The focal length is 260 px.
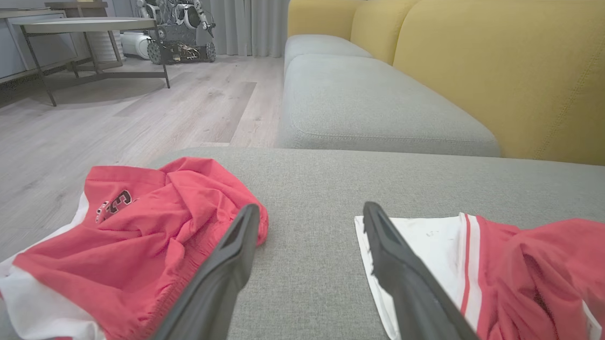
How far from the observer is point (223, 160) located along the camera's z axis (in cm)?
42.2

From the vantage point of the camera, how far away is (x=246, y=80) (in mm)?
2416

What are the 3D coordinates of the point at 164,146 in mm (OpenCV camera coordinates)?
(-645, -111, 1248)

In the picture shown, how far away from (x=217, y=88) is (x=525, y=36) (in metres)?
1.953

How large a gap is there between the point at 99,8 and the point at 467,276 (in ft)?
10.935

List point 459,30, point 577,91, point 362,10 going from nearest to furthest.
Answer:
point 577,91 < point 459,30 < point 362,10

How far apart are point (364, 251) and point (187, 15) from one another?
11.266 feet

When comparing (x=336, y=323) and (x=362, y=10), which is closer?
(x=336, y=323)

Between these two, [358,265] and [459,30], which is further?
[459,30]

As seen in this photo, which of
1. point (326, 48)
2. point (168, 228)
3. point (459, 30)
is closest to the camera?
point (168, 228)

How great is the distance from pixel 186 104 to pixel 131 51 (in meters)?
1.902

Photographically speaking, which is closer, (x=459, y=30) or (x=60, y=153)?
(x=459, y=30)

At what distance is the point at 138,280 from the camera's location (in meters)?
0.214

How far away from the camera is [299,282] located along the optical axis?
0.222 metres

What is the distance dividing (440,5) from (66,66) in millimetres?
2643

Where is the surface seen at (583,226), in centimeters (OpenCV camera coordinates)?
(24.5, 4.9, 20.9)

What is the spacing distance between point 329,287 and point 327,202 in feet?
0.381

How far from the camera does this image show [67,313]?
6.42 inches

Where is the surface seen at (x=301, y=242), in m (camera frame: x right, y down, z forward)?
(-0.001, 0.074, 0.261)

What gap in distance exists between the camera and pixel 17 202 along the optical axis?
33.94 inches

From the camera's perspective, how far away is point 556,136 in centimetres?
58.6

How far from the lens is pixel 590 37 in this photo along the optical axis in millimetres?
509

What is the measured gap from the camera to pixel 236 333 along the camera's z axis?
0.612ft
